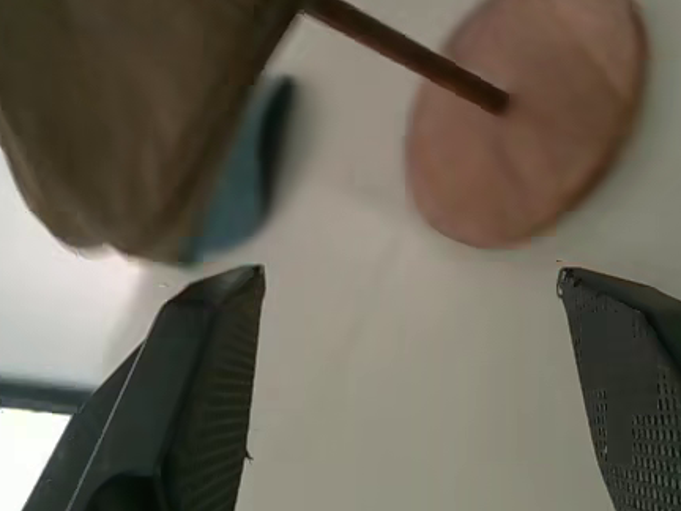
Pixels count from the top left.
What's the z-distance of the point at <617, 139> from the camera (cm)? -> About 25.4 cm.
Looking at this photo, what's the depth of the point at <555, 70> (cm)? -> About 29.4 cm.
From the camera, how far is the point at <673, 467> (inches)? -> About 2.6 in.
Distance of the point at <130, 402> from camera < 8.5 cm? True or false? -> True.
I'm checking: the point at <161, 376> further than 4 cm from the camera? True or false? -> True.
